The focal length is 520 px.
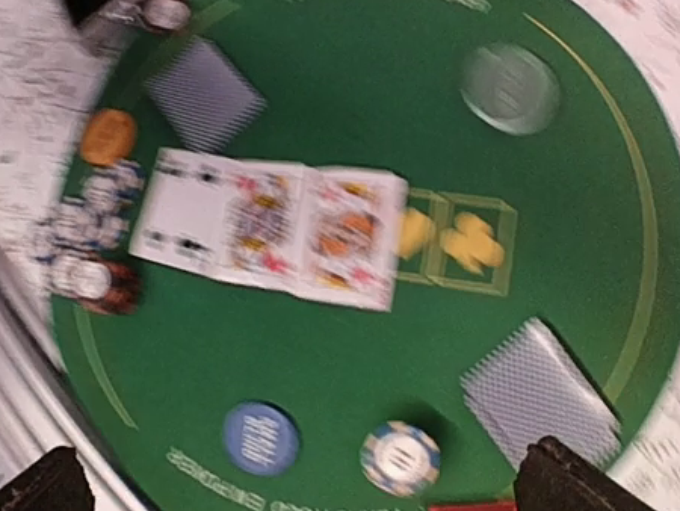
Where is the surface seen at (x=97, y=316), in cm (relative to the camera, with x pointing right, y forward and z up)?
(-18.2, 35.9, -4.9)

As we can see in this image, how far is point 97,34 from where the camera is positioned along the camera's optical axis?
385mm

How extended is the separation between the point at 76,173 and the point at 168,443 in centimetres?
23.1

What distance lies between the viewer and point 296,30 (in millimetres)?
368

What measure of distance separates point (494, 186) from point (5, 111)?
0.46 meters

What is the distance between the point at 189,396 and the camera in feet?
1.10

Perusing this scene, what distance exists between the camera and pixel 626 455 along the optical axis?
0.28 m

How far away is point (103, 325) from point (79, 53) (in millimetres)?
259

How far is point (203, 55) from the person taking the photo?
0.38 metres

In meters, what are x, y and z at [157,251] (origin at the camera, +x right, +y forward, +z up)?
(-0.131, 0.355, 0.002)

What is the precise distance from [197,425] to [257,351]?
68 millimetres

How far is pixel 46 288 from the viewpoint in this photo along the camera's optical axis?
1.228 ft

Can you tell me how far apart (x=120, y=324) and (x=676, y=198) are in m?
0.40

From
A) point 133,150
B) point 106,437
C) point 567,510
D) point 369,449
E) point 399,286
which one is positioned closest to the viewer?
point 567,510

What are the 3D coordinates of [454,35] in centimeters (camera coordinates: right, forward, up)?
(8.5, 34.3, 15.7)

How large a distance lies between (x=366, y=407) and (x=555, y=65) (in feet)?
0.86

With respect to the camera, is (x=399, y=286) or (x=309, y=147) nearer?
(x=399, y=286)

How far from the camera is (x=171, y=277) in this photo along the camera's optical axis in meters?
0.35

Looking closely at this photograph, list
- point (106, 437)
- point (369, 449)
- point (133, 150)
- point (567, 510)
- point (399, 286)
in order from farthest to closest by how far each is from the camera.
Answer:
point (133, 150), point (106, 437), point (399, 286), point (369, 449), point (567, 510)

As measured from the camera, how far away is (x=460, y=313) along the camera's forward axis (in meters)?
0.31

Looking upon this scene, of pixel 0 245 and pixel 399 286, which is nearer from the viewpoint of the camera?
pixel 399 286

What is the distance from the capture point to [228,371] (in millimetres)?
332
